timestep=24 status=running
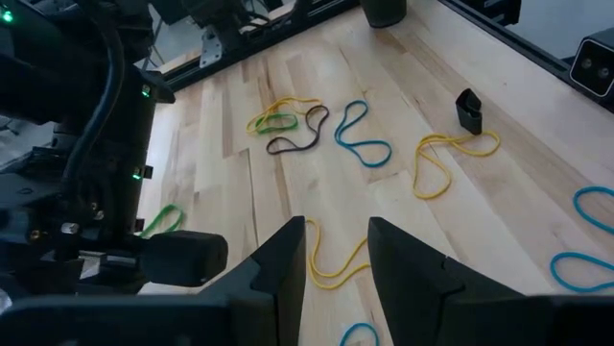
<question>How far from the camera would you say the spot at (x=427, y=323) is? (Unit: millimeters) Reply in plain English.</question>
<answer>Looks like 65 millimeters.</answer>
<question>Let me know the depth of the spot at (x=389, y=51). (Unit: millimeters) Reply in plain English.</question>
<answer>About 469 millimeters.</answer>
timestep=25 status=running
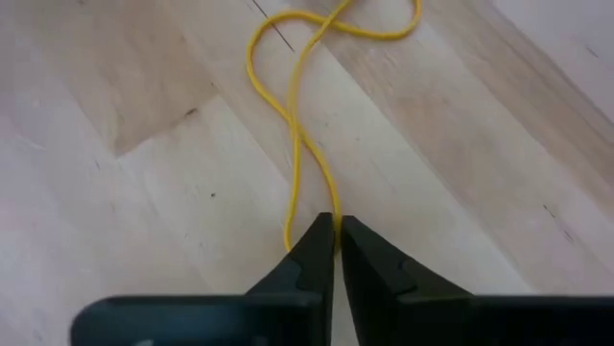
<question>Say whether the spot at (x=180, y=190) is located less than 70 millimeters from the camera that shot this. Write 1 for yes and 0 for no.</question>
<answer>0</answer>
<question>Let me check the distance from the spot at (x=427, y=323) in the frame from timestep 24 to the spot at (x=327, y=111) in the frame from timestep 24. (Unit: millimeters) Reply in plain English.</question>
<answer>approx 386 millimeters</answer>
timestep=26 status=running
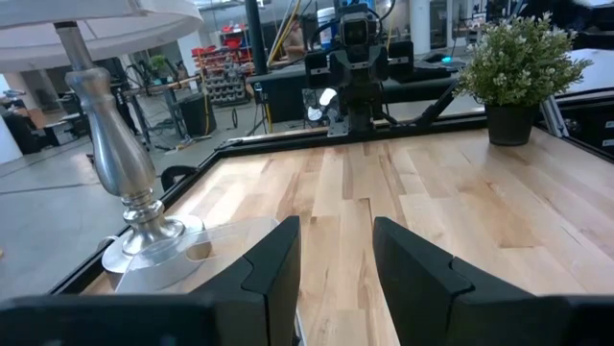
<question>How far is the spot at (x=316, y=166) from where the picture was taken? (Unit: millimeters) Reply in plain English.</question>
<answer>It's 604 millimeters away.</answer>
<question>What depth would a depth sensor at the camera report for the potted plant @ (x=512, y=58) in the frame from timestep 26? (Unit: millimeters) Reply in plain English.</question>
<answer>Depth: 509 millimeters.</answer>
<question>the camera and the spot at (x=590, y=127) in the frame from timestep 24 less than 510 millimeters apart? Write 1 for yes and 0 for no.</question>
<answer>1</answer>
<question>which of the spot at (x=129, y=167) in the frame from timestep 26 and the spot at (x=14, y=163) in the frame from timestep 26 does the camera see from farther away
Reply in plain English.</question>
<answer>The spot at (x=14, y=163) in the frame from timestep 26, it's more distant.</answer>
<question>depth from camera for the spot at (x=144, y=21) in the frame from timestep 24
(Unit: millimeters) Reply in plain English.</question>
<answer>229 millimeters.</answer>
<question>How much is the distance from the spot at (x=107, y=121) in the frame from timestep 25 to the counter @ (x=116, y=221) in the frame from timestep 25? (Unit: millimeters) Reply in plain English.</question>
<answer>Approximately 37 millimeters.</answer>
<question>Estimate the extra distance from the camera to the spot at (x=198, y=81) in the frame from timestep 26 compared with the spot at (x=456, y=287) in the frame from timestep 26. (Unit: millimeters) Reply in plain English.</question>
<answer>It's 4147 millimeters farther away.</answer>
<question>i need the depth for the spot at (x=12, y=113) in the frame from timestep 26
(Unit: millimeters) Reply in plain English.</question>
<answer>About 3847 millimeters.</answer>
